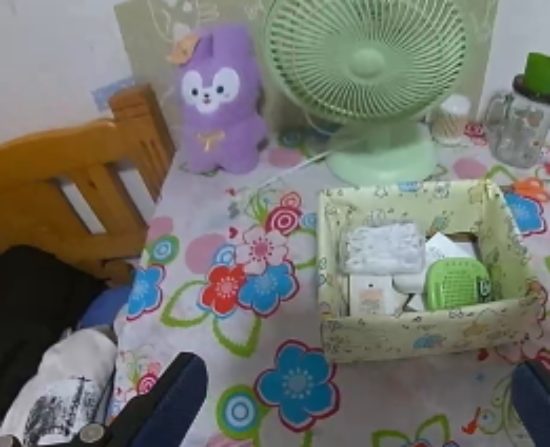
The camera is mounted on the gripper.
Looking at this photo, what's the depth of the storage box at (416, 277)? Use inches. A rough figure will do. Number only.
13
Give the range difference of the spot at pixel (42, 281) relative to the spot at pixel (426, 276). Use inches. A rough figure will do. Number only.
17
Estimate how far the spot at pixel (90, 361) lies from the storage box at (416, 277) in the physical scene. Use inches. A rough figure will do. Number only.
22
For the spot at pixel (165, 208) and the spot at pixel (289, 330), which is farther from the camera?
spot at pixel (165, 208)
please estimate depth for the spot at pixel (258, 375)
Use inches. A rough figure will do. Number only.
14
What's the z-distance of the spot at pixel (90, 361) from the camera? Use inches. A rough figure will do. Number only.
22
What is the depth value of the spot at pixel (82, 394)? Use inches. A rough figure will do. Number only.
20
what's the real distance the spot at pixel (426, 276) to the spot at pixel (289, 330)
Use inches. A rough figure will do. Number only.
6
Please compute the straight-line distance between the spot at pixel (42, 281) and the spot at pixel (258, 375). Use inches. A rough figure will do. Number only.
27
